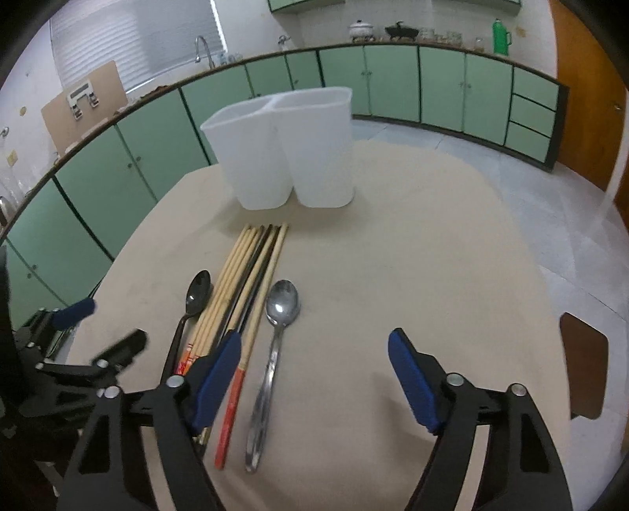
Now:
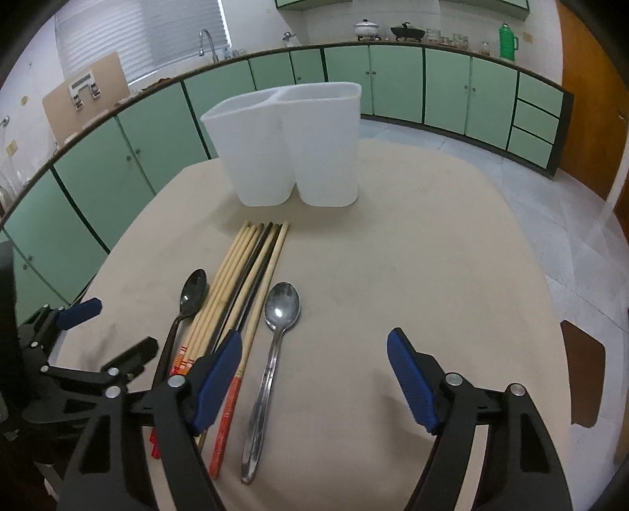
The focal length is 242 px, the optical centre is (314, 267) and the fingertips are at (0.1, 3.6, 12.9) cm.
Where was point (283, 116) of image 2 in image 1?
[279, 123]
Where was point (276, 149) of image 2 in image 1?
[273, 154]
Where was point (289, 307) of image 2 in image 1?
[289, 304]
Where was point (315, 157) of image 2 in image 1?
[310, 161]
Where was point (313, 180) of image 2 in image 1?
[310, 183]
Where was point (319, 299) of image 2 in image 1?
[318, 299]
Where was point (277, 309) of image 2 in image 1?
[278, 305]
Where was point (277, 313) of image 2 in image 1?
[278, 309]
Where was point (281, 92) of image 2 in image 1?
[276, 99]
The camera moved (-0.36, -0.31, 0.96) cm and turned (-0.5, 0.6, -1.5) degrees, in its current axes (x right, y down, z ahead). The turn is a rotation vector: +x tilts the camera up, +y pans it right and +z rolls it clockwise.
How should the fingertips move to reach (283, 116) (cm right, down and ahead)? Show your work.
In image 1: (279, 123)
Lens distortion: too large to triangulate
Depth ≈ 16.9 cm
Right of the camera ≈ -2.6 cm
Down from the camera ≈ -12.4 cm
Offset = (right, down, depth) − fingertips = (-2.6, -12.4, 16.9) − (0.1, 3.6, 12.9) = (-2.7, -16.0, 4.0) cm
Would the fingertips close on that exact spot? no
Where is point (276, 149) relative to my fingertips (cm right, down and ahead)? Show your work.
In image 1: (273, 154)
Lens distortion: small
Corrected for the turn = (273, 154) rotated by (0.5, -0.6, 1.5) degrees = (273, 150)
Disparity in x = 273 − 276 = -3 px, too small to triangulate
Depth ≈ 20.7 cm
Right of the camera ≈ -3.6 cm
Down from the camera ≈ -11.2 cm
Offset = (right, down, depth) − fingertips = (-3.6, -11.2, 20.7) − (0.1, 3.6, 12.9) = (-3.7, -14.8, 7.8) cm
Would the fingertips close on that exact spot? no
